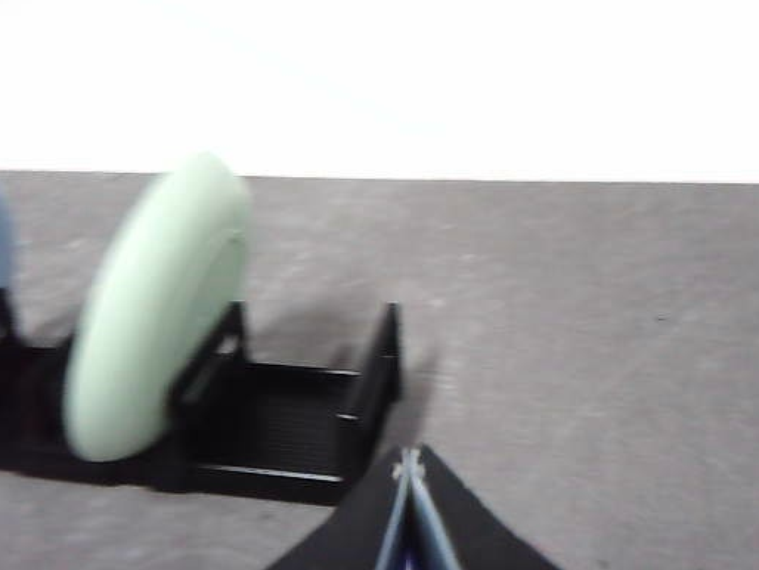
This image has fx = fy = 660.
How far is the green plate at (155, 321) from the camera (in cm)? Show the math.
Real size ≈ 17.9 cm
Edge pixels: (74, 452), (230, 170)
Apparent size = √((230 − 74)² + (452 − 170)²) = 322 px
Distance = focal length × real size ÷ apparent size = 660 × 17.9 ÷ 322 = 36.7 cm
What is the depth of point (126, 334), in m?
0.327
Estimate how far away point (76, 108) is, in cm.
85.3
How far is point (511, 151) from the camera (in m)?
0.793
